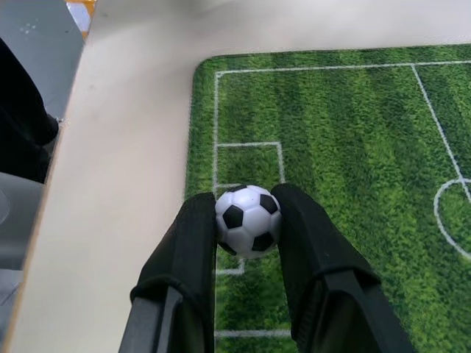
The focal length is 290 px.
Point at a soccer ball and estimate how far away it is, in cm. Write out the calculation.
Pixel: (247, 220)
Opposite edges: (245, 185), (253, 258)
Size in the image = √((253 − 245)² + (258 − 185)²) = 73 px
Actual size ≈ 2.2 cm
Distance = focal length × actual size / size in the image = 290 × 2.2 / 73 = 8.7 cm
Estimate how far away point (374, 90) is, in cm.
15.4
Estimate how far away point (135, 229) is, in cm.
12.6
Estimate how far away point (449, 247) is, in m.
0.115
